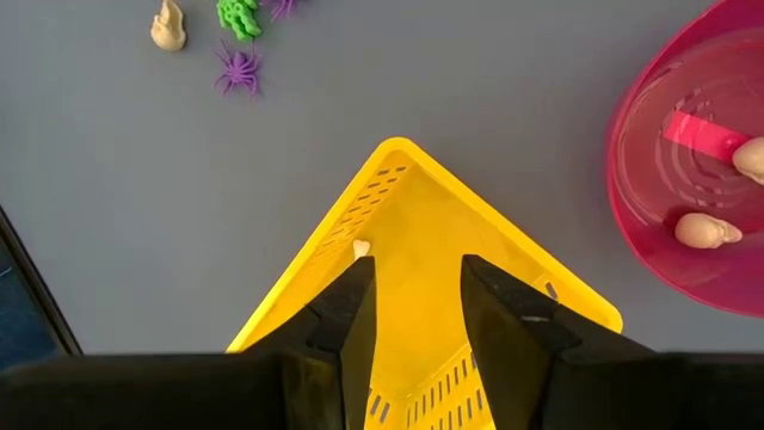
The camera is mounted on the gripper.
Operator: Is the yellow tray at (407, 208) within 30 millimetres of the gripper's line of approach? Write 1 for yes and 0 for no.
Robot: 1
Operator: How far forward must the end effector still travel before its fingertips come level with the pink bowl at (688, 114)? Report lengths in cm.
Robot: about 7.3 centimetres
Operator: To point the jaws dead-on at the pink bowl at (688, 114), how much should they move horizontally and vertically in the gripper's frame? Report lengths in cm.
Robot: right 12.0 centimetres; up 3.7 centimetres
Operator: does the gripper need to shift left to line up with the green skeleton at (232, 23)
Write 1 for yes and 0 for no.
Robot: 1
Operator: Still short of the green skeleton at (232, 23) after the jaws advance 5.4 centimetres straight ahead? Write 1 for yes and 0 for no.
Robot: 1
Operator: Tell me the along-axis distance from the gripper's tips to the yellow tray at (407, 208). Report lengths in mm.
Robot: about 98 millimetres
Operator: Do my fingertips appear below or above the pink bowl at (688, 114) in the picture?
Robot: below
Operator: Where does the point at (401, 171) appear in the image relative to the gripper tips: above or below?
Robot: above
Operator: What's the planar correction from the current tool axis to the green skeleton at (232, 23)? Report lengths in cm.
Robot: left 8.5 centimetres; up 7.7 centimetres
